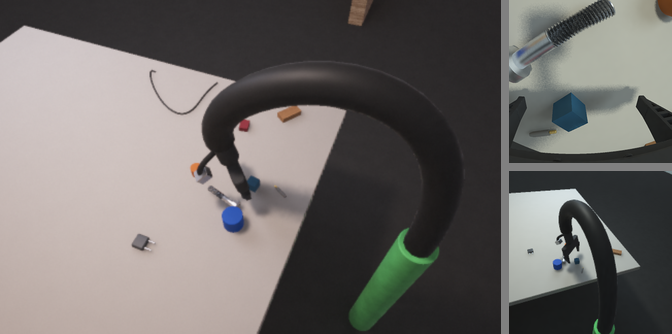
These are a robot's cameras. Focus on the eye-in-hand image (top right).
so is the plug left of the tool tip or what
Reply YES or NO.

YES

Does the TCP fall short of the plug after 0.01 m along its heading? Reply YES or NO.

YES

